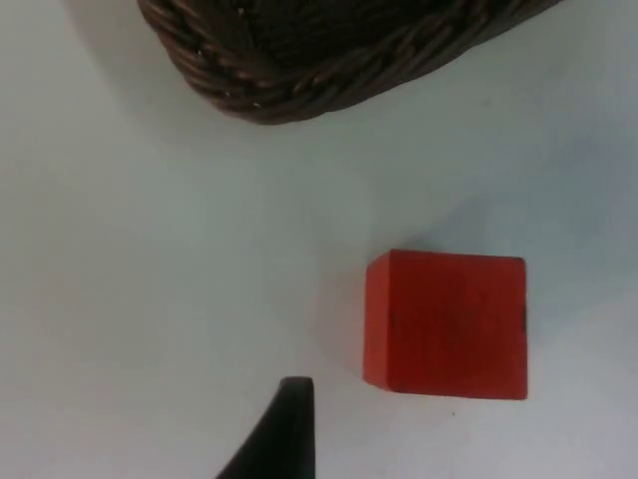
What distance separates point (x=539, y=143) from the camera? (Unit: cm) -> Around 27 cm.
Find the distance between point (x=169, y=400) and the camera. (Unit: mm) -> 244 mm, roughly.
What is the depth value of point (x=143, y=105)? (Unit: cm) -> Approximately 26 cm.
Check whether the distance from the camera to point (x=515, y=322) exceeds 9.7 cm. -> yes
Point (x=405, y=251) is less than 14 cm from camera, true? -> no
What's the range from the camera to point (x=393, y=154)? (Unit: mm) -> The depth is 267 mm.
